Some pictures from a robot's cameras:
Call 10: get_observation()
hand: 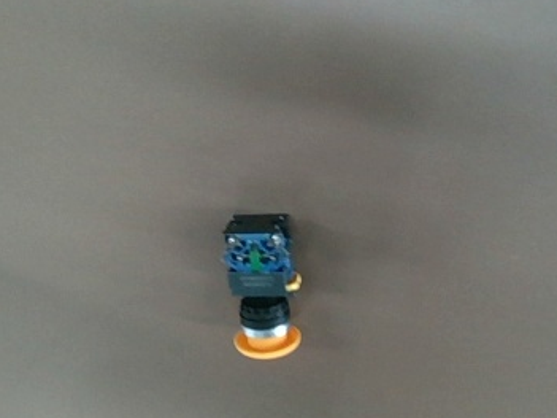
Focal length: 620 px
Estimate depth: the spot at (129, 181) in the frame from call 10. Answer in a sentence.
The estimated depth of the spot at (129, 181) in the frame from call 10 from the camera is 0.358 meters.
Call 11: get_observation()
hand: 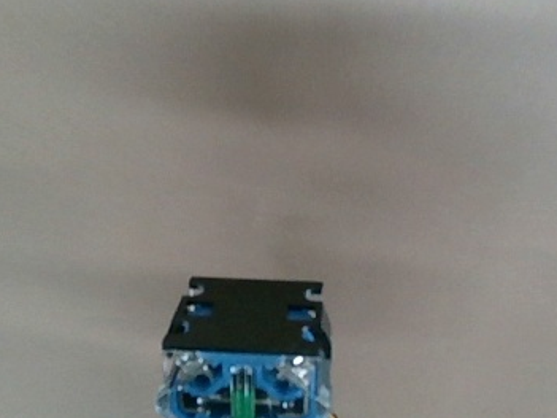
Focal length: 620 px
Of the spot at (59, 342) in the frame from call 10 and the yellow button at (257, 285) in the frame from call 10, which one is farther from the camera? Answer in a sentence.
Between the yellow button at (257, 285) in the frame from call 10 and the spot at (59, 342) in the frame from call 10, the more distant from the lens is the spot at (59, 342) in the frame from call 10.
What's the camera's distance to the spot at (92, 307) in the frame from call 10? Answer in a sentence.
The distance from the camera to the spot at (92, 307) in the frame from call 10 is 0.392 meters.
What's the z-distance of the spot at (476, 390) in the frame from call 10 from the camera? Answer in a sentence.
The image puts the spot at (476, 390) in the frame from call 10 at a depth of 0.378 meters.
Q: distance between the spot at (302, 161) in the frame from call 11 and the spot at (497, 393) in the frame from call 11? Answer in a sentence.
The spot at (302, 161) in the frame from call 11 and the spot at (497, 393) in the frame from call 11 sit about 0.127 meters from each other.
